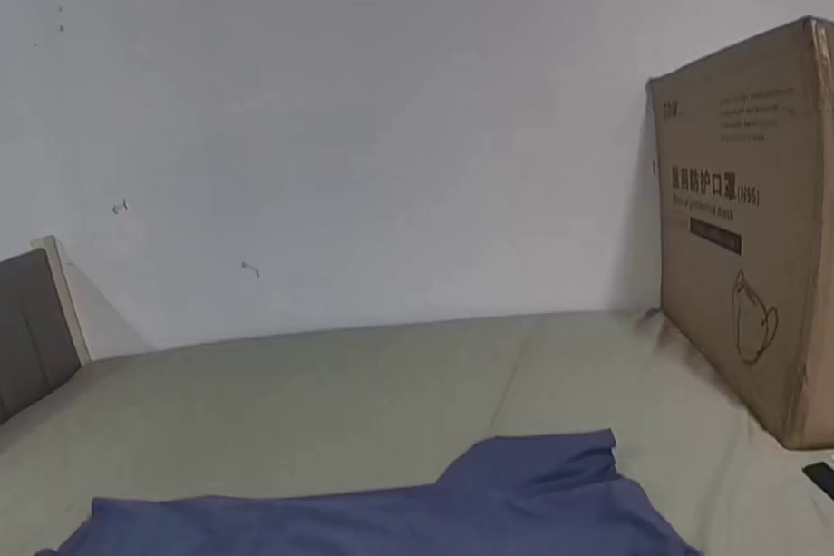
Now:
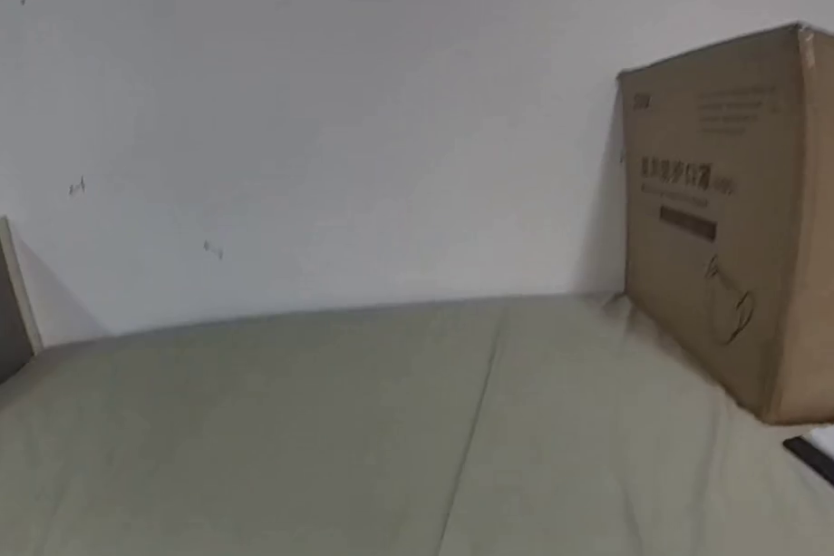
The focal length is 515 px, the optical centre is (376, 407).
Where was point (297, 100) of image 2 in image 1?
[327, 120]
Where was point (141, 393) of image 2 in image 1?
[175, 407]
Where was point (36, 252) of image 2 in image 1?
[83, 270]
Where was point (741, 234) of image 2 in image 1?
[763, 246]
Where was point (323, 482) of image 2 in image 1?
[327, 498]
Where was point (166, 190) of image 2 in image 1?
[204, 211]
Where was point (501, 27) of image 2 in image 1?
[526, 40]
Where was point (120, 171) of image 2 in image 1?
[160, 193]
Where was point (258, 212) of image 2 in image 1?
[293, 231]
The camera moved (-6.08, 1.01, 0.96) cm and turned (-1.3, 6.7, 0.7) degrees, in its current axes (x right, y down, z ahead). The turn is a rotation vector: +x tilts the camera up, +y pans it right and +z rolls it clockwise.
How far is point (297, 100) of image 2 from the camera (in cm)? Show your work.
Same point in image 1: (327, 120)
Lens distortion: too large to triangulate
Estimated depth ≈ 94.8 cm
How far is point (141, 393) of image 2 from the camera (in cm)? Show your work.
Same point in image 1: (175, 407)
Lens distortion: too large to triangulate
Estimated depth ≈ 83.0 cm
